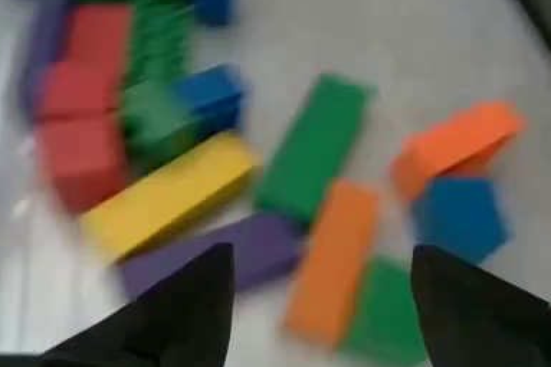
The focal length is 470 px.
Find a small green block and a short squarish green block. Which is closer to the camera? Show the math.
Small green block: pixel (158, 123), depth ≈ 19.7 cm
Short squarish green block: pixel (383, 338), depth ≈ 16.7 cm
Depths: 16.7 < 19.7
Answer: short squarish green block
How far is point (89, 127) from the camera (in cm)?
19.3
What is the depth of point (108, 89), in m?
0.206
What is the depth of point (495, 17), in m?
0.333
